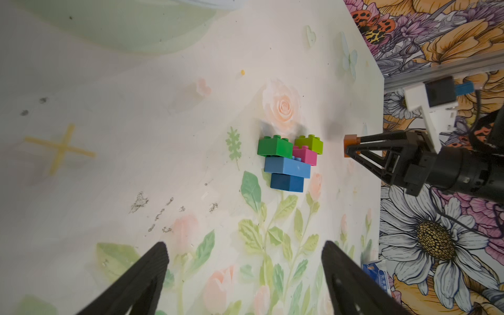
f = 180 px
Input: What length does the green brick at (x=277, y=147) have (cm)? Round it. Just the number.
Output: 4
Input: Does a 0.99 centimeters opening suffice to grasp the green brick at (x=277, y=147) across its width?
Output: no
